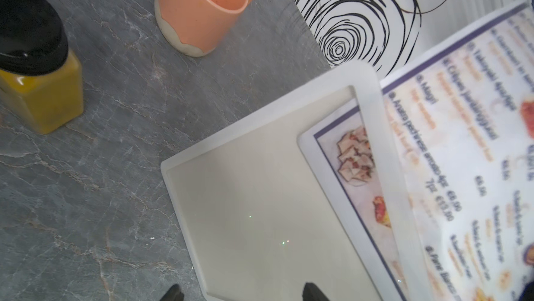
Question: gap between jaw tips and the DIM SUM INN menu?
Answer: Distance from the fingertips to the DIM SUM INN menu: 144 mm.

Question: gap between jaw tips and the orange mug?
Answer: Distance from the fingertips to the orange mug: 241 mm.

